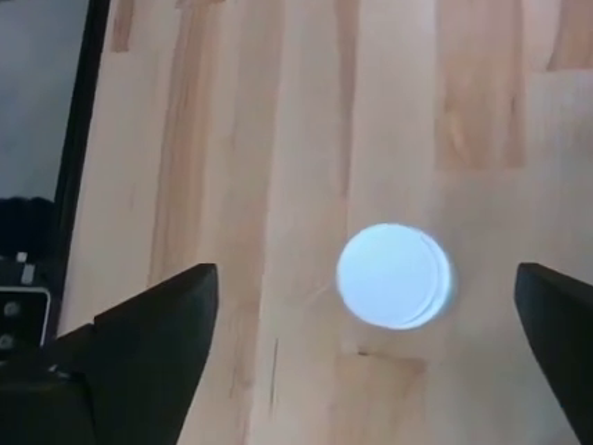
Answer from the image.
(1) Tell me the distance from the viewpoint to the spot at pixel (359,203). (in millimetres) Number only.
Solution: 235
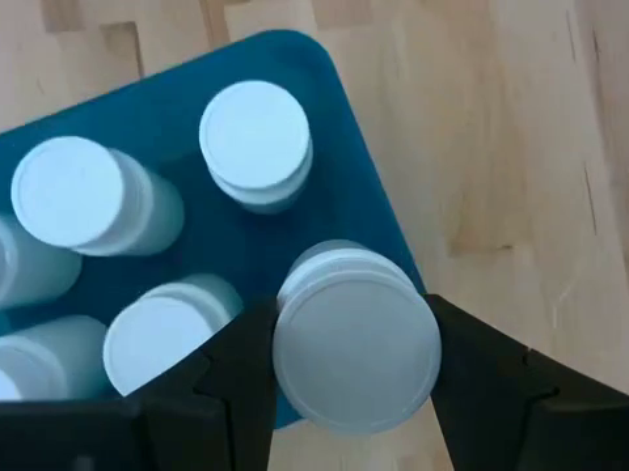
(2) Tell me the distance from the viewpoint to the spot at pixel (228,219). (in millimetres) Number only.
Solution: 206
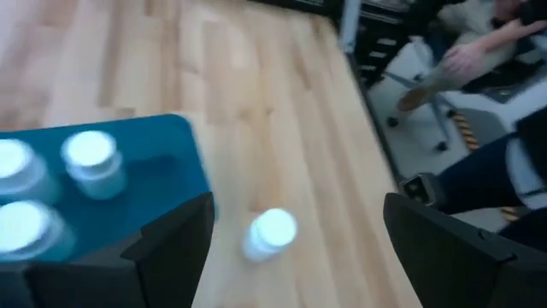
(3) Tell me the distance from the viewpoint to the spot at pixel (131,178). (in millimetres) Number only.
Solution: 306
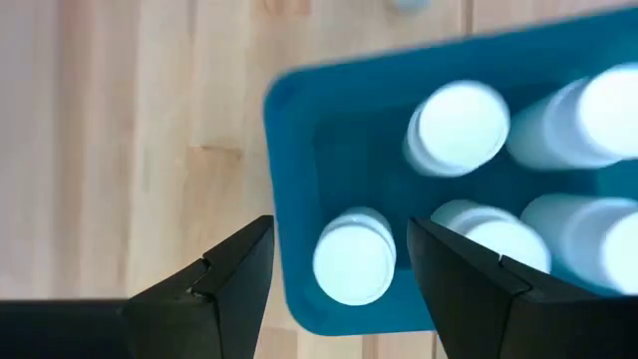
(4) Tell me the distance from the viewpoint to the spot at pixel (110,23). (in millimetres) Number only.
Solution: 251
